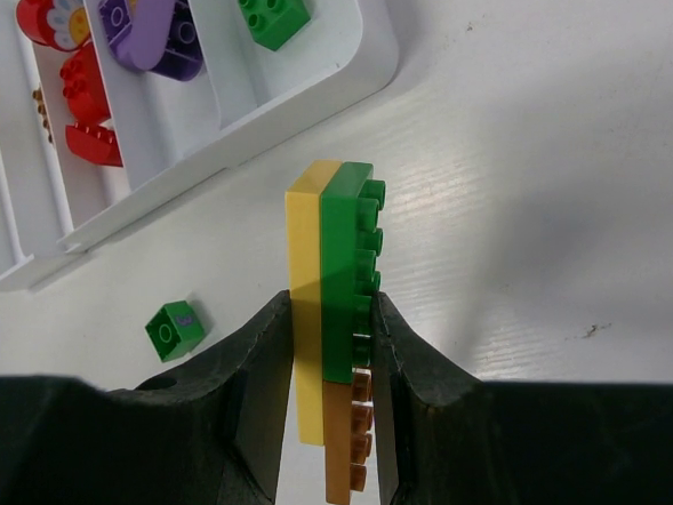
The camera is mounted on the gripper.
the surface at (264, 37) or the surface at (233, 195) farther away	surface at (233, 195)
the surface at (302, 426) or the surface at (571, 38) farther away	surface at (571, 38)
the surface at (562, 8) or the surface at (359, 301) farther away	surface at (562, 8)
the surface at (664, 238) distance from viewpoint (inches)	7.3
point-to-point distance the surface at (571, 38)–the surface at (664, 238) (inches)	3.9
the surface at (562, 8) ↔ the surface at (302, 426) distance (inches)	8.3
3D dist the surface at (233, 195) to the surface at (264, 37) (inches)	4.1
